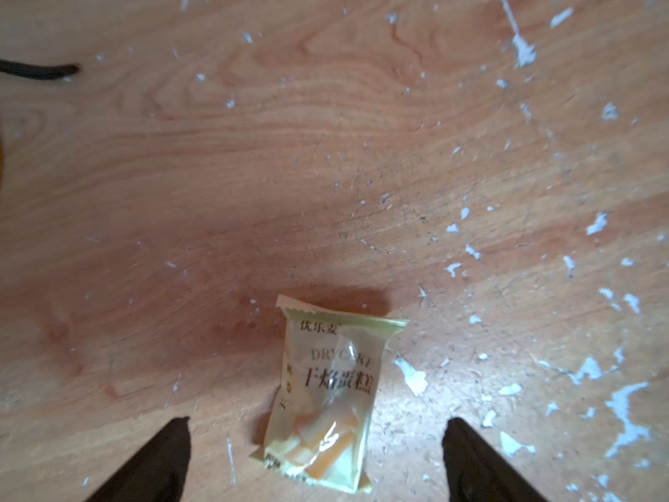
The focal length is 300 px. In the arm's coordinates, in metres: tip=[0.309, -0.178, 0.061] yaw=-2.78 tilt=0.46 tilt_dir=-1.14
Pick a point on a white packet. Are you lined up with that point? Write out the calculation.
White packet: at (314, 442)
Where the gripper would land: (313, 397)
Error right in the picture ≈ 0.001 m
Error up in the picture ≈ -0.017 m
Picture right, in the arm's axes = (cos(yaw), sin(yaw)) = (cos(-2.78), sin(-2.78)) = (-0.935, -0.354)
Picture up, in the arm's axes = (-sin(yaw), cos(yaw)) = (0.354, -0.935)
Move = error right × picture right + error up × picture up = 0.001 × (-0.935, -0.354) + (-0.017) × (0.354, -0.935) = (-0.007, 0.016) m
Goal = tip + move = (0.309, -0.178) + (-0.007, 0.016) = (0.302, -0.162) m
Length of the move = √((-0.007)² + 0.016²) = 0.017 m
Lined up (within 0.02 m)? 0.017 < 0.02, so yes
